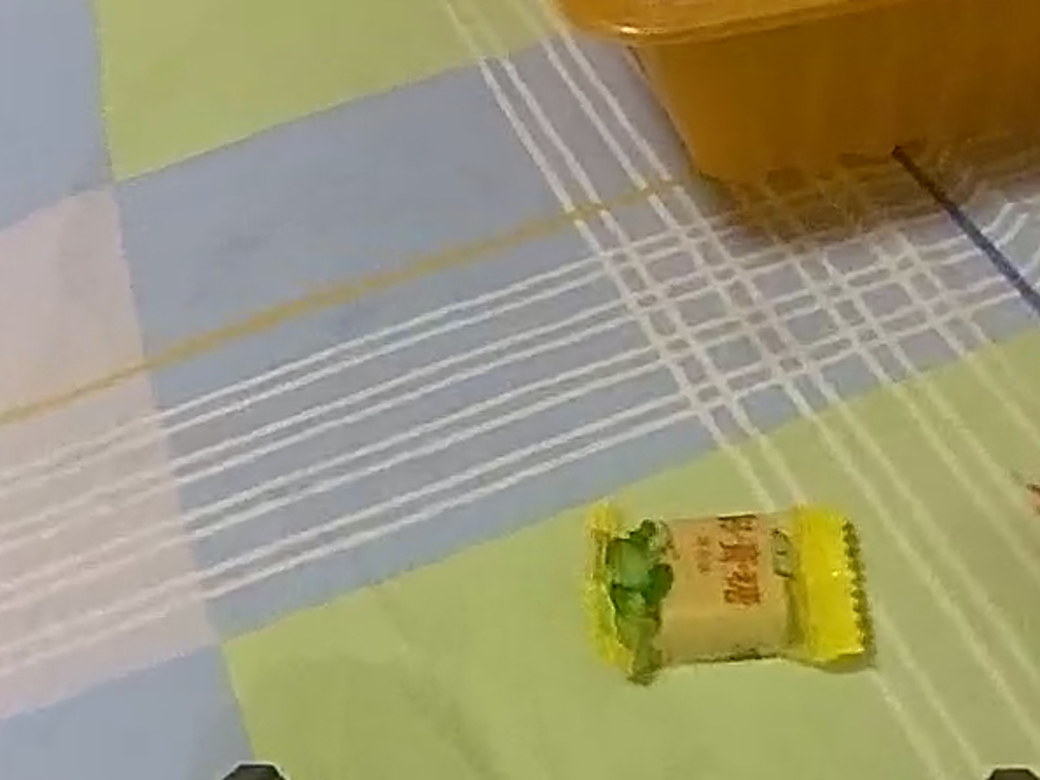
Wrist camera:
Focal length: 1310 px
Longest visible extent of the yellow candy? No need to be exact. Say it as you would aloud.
two inches

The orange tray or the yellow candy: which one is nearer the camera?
the yellow candy

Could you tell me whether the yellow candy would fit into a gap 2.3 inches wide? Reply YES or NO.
YES

